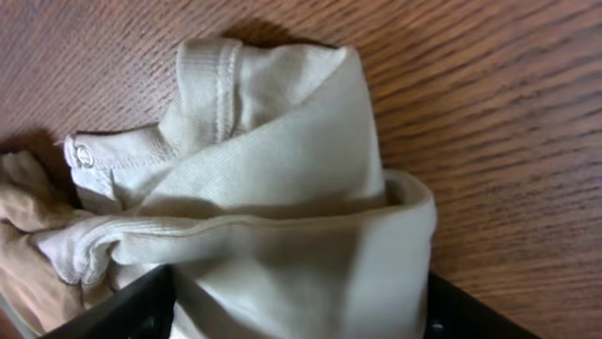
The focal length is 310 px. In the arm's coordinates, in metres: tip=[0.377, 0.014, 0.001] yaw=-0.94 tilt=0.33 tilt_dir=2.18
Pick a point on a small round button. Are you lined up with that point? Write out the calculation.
Small round button: at (82, 152)
Going straight down, the gripper lands at: (297, 280)
Offset right in the picture ≈ -0.097 m
Offset up in the picture ≈ 0.026 m
Picture right, in the arm's axes = (cos(yaw), sin(yaw)) = (cos(-0.94), sin(-0.94)) = (0.590, -0.808)
Picture up, in the arm's axes = (-sin(yaw), cos(yaw)) = (0.808, 0.590)
Move = offset right · picture right + offset up · picture up = -0.097 · (0.590, -0.808) + 0.026 · (0.808, 0.590) = (-0.036, 0.094) m
Goal = tip + move = (0.377, 0.014) + (-0.036, 0.094) = (0.341, 0.108) m
Length of the move = √((-0.036)² + 0.094²) = 0.101 m
Lined up (within 0.02 m)? 0.101 ≥ 0.02, so no
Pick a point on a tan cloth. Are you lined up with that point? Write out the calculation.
Tan cloth: at (23, 197)
Going straight down, the gripper lands at: (297, 280)
Offset right in the picture ≈ -0.124 m
Offset up in the picture ≈ 0.007 m
Picture right, in the arm's axes = (cos(yaw), sin(yaw)) = (cos(-0.94), sin(-0.94)) = (0.590, -0.808)
Picture up, in the arm's axes = (-sin(yaw), cos(yaw)) = (0.808, 0.590)
Move = offset right · picture right + offset up · picture up = -0.124 · (0.590, -0.808) + 0.007 · (0.808, 0.590) = (-0.068, 0.104) m
Goal = tip + move = (0.377, 0.014) + (-0.068, 0.104) = (0.309, 0.118) m
Length of the move = √((-0.068)² + 0.104²) = 0.124 m
Lined up (within 0.02 m)? 0.124 ≥ 0.02, so no
